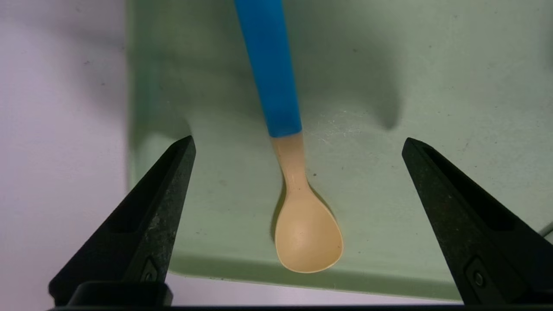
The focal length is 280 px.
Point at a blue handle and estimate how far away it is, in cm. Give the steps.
Pixel: (281, 108)
Edge pixels: (252, 70), (290, 60)
Apparent size = √((290 − 252)² + (70 − 60)²) = 39 px
Actual size ≈ 1.4 cm
Distance from the camera = focal length × actual size / apparent size = 280 × 1.4 / 39 = 10.1 cm
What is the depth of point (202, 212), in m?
0.161
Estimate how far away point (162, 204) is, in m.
0.086
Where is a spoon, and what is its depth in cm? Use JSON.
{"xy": [308, 236], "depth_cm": 17.0}
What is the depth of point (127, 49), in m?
0.109
